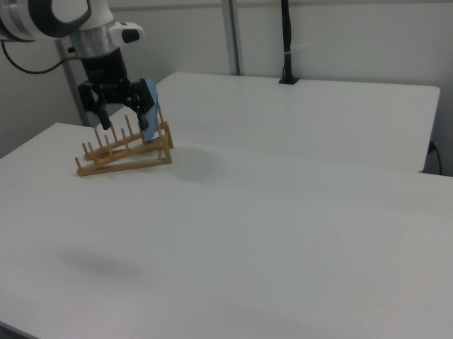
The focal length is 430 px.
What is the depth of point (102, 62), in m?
0.789
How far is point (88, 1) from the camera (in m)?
0.715
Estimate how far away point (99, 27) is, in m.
0.754
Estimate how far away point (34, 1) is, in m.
0.643
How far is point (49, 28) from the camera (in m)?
0.667
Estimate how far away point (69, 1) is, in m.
0.674
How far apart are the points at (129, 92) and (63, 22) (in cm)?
20.7
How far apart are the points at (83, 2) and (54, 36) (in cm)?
7.5
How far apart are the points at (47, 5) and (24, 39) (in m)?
0.096
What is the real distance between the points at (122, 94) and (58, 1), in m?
0.220
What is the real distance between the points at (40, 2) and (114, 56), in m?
0.173
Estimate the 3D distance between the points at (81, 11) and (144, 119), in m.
0.241
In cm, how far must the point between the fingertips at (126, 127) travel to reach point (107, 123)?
4.4
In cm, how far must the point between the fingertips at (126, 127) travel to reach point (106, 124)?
4.5
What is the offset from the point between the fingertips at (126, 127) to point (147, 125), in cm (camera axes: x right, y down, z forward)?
4.9, -0.2, -2.6
